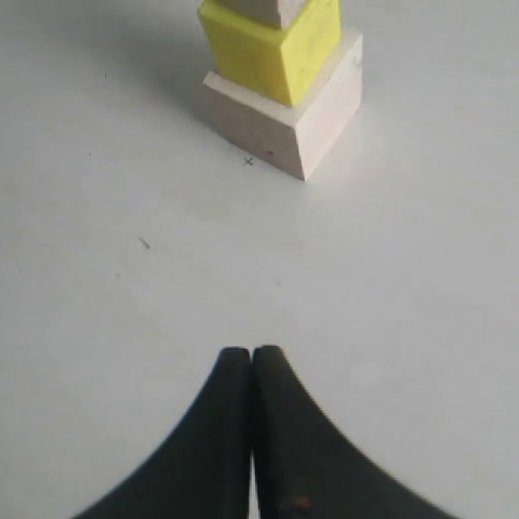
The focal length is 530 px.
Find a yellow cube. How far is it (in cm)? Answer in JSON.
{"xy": [274, 62], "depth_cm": 31.8}
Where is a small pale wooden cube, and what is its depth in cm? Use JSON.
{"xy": [293, 137], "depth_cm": 36.6}
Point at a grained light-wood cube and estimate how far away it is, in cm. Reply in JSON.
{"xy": [279, 18], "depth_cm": 29.3}
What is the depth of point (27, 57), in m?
0.526
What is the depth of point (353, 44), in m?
0.362
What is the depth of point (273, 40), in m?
0.303
